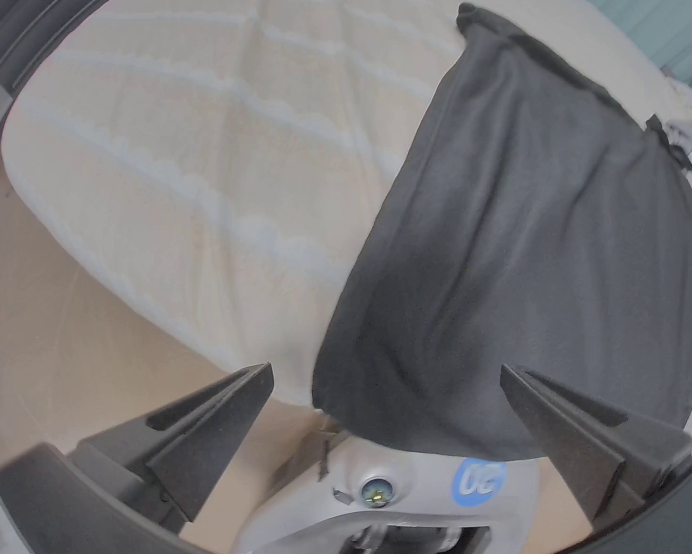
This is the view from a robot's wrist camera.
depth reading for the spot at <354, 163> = 13.4 centimeters
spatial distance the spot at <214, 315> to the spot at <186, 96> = 15.0 centimeters
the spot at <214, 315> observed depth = 12.5 centimeters
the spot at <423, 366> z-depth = 12.4 centimeters
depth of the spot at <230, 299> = 12.6 centimeters
